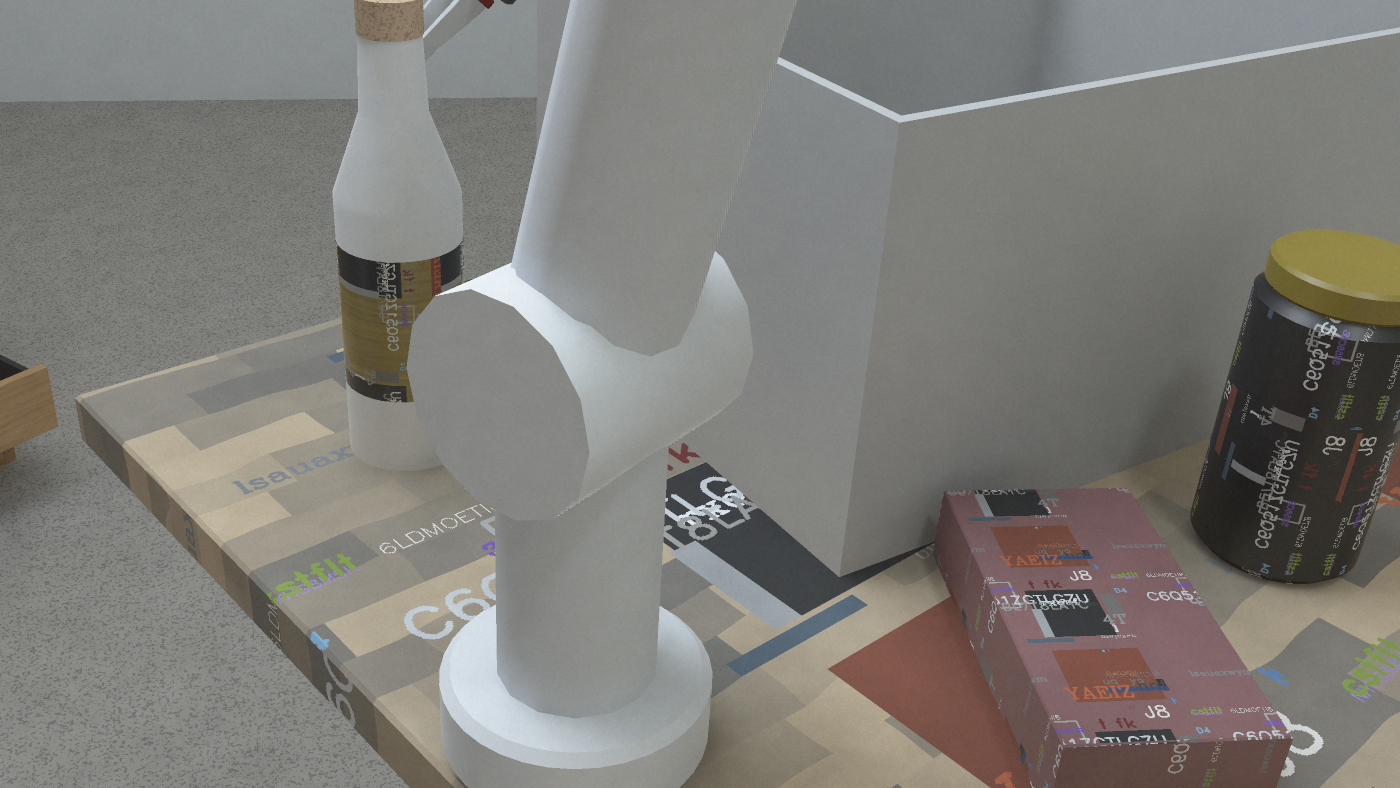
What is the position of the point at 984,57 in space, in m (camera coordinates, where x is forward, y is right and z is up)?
(0.992, 0.194, 0.230)

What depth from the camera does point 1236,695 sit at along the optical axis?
1.840 feet

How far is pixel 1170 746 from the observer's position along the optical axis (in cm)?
53.7

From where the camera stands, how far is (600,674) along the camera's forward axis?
1.722 ft

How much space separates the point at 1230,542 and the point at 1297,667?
2.88 inches

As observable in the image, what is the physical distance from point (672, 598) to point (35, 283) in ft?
7.005

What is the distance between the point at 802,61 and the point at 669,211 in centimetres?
51.2

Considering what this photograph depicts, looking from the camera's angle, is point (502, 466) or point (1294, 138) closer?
point (502, 466)

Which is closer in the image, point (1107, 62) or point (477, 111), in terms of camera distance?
point (1107, 62)

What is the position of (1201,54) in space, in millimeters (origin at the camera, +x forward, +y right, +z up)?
(909, 313, 212)

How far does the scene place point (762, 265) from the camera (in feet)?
2.190

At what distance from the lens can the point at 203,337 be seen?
232.7cm

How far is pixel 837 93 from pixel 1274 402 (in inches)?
9.62

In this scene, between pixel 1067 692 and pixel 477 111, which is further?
pixel 477 111

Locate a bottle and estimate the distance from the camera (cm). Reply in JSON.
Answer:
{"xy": [392, 233], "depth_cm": 66.5}

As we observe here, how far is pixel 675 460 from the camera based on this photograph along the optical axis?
0.753 metres

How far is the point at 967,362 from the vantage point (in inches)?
25.80

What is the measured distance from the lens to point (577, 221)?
16.83 inches
